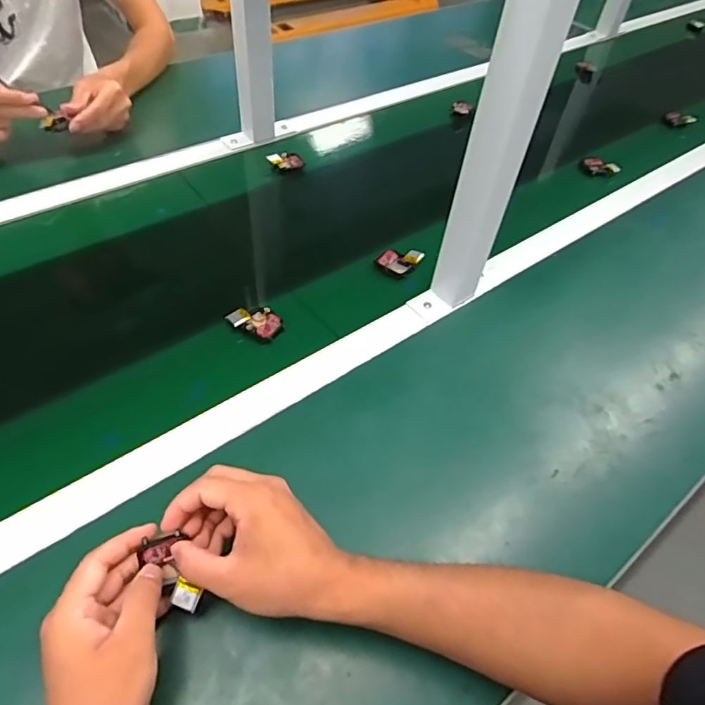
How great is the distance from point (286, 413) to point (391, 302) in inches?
7.67

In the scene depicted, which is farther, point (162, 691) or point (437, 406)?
point (437, 406)

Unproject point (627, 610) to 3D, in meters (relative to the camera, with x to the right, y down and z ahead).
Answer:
(0.184, 0.172, 0.347)

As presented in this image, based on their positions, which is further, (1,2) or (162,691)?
(1,2)

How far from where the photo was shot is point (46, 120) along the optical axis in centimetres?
70.9

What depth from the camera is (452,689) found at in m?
0.365

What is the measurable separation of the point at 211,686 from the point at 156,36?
0.944 meters

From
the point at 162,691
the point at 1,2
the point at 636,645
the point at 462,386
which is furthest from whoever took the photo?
the point at 1,2

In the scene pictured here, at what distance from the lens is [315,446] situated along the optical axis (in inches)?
19.46

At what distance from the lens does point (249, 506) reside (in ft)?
1.112

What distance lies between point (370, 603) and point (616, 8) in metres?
1.280

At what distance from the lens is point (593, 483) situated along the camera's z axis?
479mm

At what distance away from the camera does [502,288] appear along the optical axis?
23.76 inches

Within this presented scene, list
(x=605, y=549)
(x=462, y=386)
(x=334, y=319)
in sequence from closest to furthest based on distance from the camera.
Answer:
(x=605, y=549) < (x=462, y=386) < (x=334, y=319)

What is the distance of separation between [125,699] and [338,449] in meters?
0.250

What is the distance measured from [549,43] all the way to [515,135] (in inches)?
2.91

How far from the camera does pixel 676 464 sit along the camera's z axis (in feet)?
1.632

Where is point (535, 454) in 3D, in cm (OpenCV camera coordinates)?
(17.3, 9.6, 49.0)

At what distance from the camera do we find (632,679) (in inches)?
12.88

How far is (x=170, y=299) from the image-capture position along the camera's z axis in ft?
3.732

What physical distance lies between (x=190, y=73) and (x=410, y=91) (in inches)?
20.03

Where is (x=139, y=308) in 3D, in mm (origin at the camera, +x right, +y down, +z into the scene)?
(-464, -96, 1135)

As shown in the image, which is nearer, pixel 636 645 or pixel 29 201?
pixel 636 645
